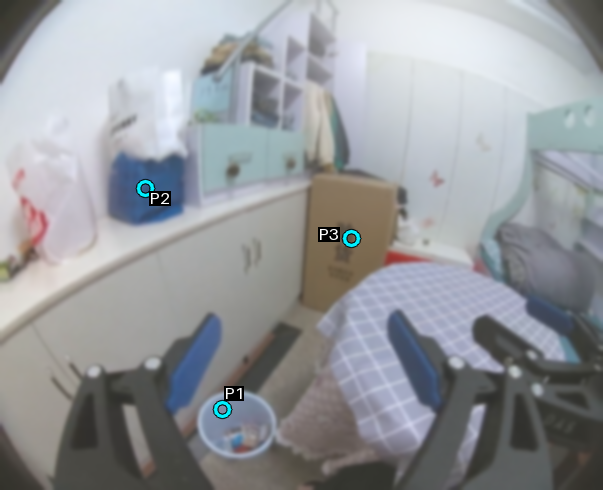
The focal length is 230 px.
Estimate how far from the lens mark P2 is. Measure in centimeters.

55.0cm

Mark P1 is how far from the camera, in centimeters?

63.8cm

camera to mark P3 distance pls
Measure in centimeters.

120.8cm

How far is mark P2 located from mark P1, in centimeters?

76.4cm

